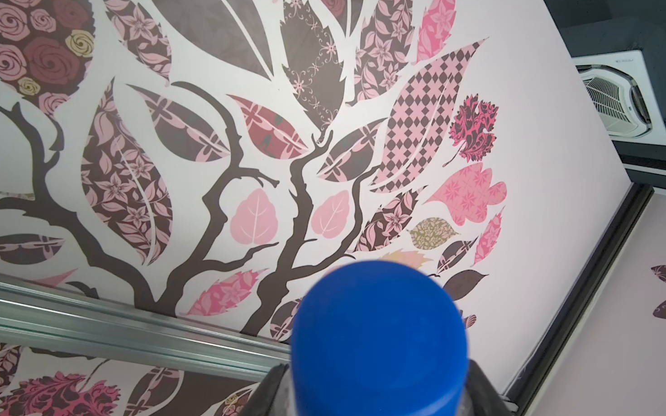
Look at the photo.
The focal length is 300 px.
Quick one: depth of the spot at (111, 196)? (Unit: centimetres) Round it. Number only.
28
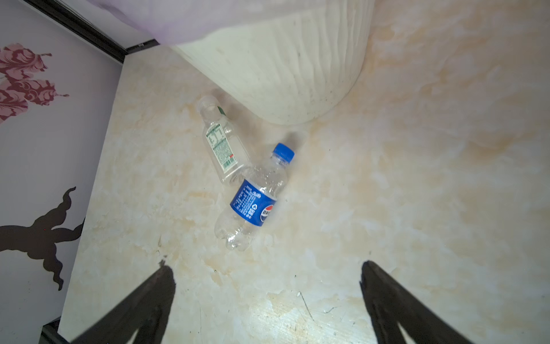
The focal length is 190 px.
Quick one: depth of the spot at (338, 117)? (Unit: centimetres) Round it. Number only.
29
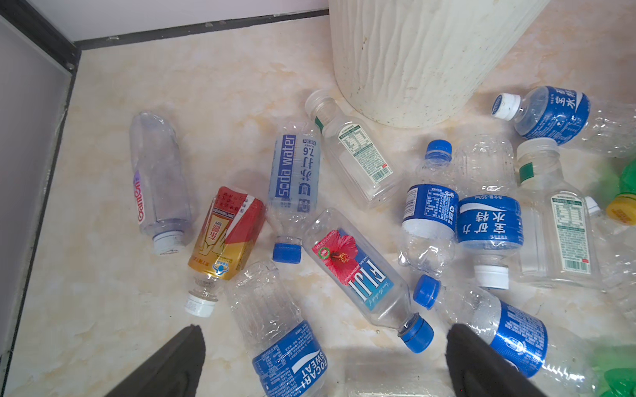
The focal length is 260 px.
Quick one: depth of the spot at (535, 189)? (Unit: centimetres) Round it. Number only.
30
